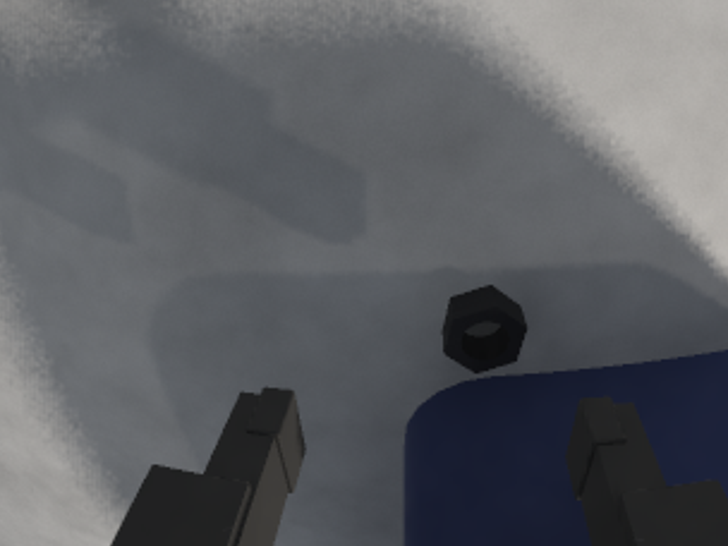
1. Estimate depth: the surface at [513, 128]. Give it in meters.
0.148
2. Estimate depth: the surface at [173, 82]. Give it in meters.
0.151
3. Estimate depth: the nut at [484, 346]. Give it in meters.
0.183
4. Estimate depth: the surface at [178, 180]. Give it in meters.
0.168
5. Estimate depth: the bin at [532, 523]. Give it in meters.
0.139
